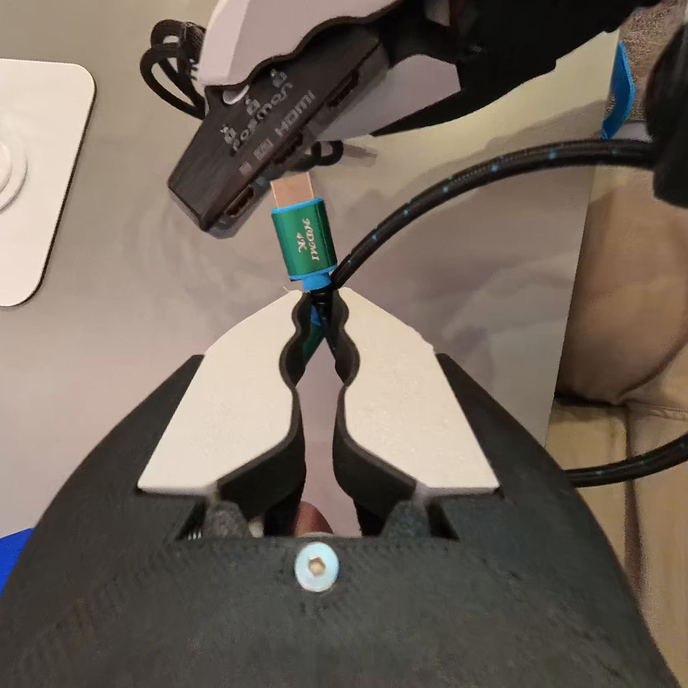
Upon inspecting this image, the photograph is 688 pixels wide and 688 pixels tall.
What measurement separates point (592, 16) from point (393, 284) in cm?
16.3

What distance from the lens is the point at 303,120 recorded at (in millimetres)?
114

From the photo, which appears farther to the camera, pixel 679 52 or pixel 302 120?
pixel 302 120

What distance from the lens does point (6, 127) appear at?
28.9 cm

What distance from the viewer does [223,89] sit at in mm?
130

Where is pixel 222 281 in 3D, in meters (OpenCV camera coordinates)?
(-0.097, -0.051, 0.268)

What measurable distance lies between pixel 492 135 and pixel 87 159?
1.099 feet

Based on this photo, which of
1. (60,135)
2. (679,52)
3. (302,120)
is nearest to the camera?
(679,52)

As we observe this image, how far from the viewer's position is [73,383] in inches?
10.76

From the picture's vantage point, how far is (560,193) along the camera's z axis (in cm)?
25.0

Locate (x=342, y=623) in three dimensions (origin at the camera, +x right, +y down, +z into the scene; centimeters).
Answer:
(-0.1, 3.4, 4.6)

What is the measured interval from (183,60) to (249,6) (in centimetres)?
9.8

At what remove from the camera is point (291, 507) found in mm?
245

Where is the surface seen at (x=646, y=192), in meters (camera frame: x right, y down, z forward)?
(0.221, -0.114, 0.271)

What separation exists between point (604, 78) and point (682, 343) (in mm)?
192

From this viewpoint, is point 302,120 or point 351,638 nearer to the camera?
point 351,638

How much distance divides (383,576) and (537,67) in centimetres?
16.7

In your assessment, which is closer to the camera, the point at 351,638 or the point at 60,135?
the point at 351,638

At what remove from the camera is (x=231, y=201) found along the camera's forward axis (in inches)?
4.93

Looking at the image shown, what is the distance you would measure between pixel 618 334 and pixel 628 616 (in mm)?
286

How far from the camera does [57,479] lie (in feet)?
0.88

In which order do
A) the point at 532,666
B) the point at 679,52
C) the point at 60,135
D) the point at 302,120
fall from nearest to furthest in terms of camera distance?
the point at 532,666
the point at 679,52
the point at 302,120
the point at 60,135

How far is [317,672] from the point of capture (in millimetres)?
43
